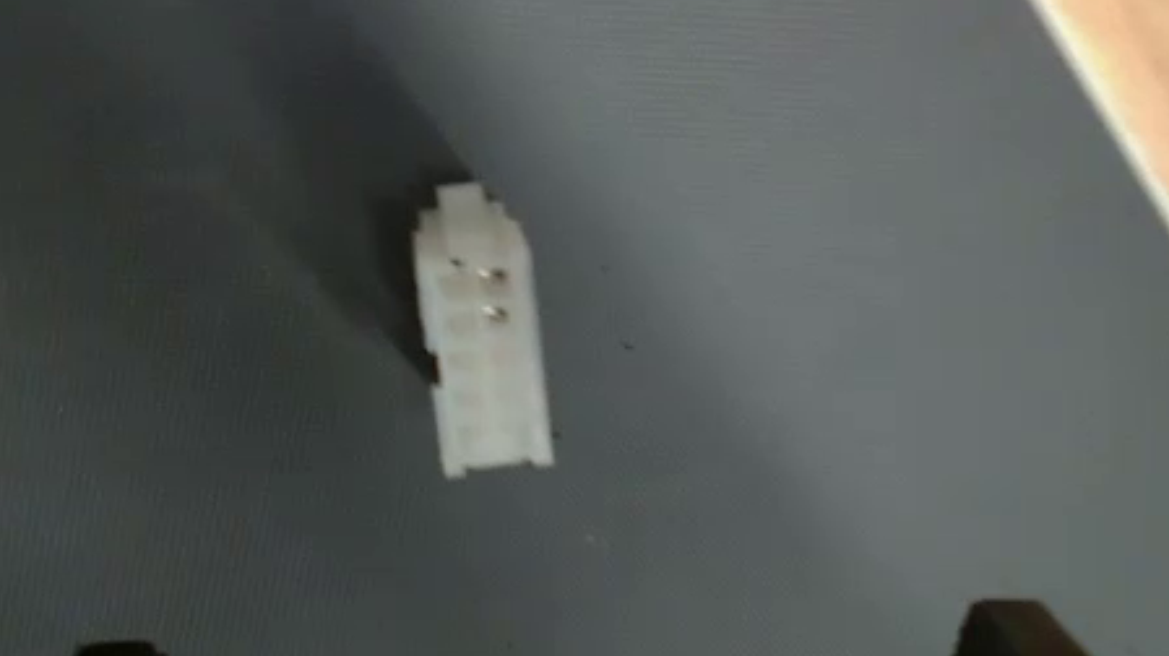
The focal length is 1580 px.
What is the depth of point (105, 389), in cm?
19.1
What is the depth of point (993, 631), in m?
0.11
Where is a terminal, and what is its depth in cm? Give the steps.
Pixel: (482, 334)
Endpoints: (463, 184), (496, 466)
Apparent span = √((496 − 463)² + (466 − 184)²) = 284 px
Actual span ≈ 3.3 cm
Distance = focal length × actual span / apparent span = 1580 × 3.3 / 284 = 18.4 cm
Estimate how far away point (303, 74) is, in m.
0.18
